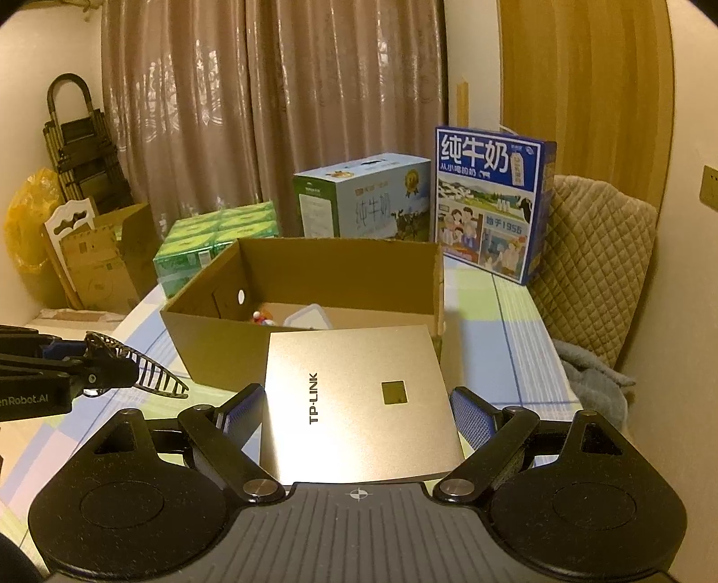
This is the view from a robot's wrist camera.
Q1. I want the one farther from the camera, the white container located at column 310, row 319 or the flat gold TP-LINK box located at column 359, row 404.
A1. the white container

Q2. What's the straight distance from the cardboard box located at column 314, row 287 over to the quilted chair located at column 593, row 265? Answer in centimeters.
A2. 63.5 cm

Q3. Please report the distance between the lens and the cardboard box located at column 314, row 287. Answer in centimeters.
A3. 55.3 cm

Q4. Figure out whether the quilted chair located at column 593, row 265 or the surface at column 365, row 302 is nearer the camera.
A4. the surface at column 365, row 302

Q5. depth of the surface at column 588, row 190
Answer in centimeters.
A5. 57.7 cm

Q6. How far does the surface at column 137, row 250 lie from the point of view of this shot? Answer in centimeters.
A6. 110.5 cm

